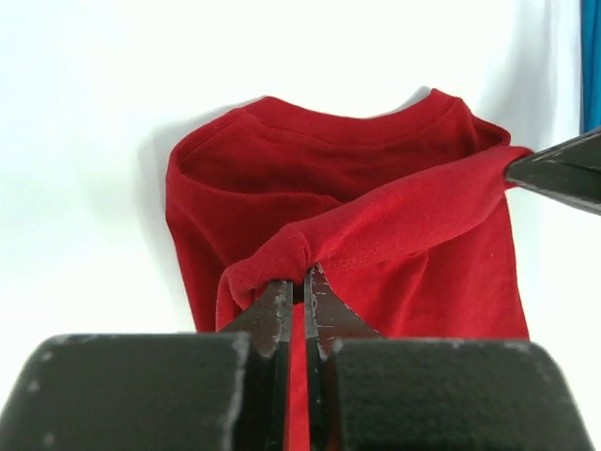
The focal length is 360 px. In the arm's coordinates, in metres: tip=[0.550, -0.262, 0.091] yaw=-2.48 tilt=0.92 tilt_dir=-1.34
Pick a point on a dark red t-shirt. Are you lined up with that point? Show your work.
Dark red t-shirt: pixel (283, 179)
Going straight down, the gripper lands at: (246, 252)
Offset right in the image ≈ 0.019 m
Offset up in the image ≈ 0.040 m
Image right, in the arm's axes = (cos(yaw), sin(yaw)) = (cos(-2.48), sin(-2.48)) = (-0.789, -0.614)
Image up, in the arm's axes = (-sin(yaw), cos(yaw)) = (0.614, -0.789)
Move = offset right × image right + offset up × image up = 0.019 × (-0.789, -0.614) + 0.040 × (0.614, -0.789) = (0.010, -0.043) m
Goal = tip + move = (0.550, -0.262) + (0.010, -0.043) = (0.560, -0.305) m
Distance to move = √(0.010² + (-0.043)²) = 0.044 m
Lined up (within 0.02 m)? 0.044 ≥ 0.02, so no
